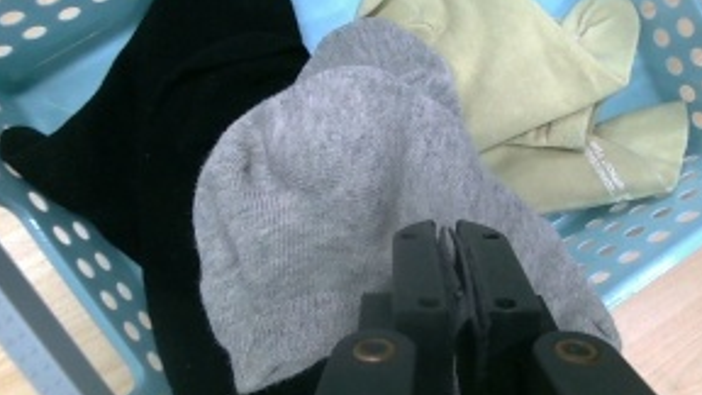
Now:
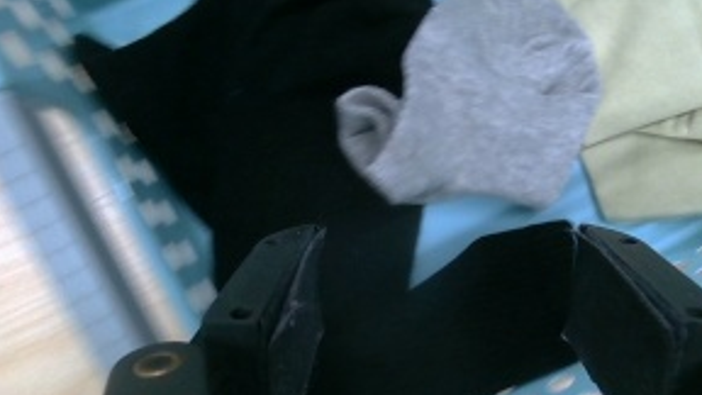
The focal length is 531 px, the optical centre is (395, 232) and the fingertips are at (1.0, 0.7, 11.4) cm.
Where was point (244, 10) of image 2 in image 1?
[146, 85]
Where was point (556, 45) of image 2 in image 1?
[422, 79]
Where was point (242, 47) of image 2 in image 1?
[148, 118]
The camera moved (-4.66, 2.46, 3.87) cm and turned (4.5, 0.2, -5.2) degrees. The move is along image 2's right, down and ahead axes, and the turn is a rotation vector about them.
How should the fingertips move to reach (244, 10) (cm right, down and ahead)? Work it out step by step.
Same point in image 1: (146, 85)
Lens distortion: small
With the camera's turn undone = (146, 85) rotated by (-4.5, -0.2, 5.2) degrees = (161, 107)
Disparity in y = 107 - 10 = 97 px
Pixels from centre = 107 - 232 = -125 px
Depth = (focal length × move down - pixels from centre × move ahead) / disparity = (531 × 2.46 - (-125) × 3.87) / 97 = (1306.26 - (-483.75)) / 97 = 1790.01 / 97 = 18.5 cm
Right of the camera = (x - centre x) × depth / focal length = (244 - 395) × 18.5 / 531 = -5.3 cm
Down from the camera = (y - centre y) × depth / focal length = (10 - 232) × 18.5 / 531 = -7.7 cm
From the fingertips = (right, down, depth) - fingertips = (-5.3, -7.7, 18.5) - (1.0, 0.7, 11.4) = (-6.3, -8.4, 7.1) cm
Between the fingers? no
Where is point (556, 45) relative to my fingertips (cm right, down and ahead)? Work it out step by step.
Same point in image 1: (422, 79)
Lens distortion: small
With the camera's turn undone = (422, 79) rotated by (-4.5, -0.2, 5.2) degrees = (431, 126)
Disparity in x = 431 - 556 = -125 px
Pixels from centre = 431 - 395 = 36 px
Depth = (focal length × move right - pixels from centre × move ahead) / disparity = (531 × (-4.66) - 36 × 3.87) / (-125) = (-2474.46 - 139.32) / (-125) = -2613.78 / (-125) = 20.9 cm
Right of the camera = (x - centre x) × depth / focal length = (556 - 395) × 20.9 / 531 = 6.3 cm
Down from the camera = (y - centre y) × depth / focal length = (45 - 232) × 20.9 / 531 = -7.4 cm
From the fingertips = (right, down, depth) - fingertips = (6.3, -7.4, 20.9) - (1.0, 0.7, 11.4) = (5.3, -8.1, 9.5) cm
Between the fingers? no
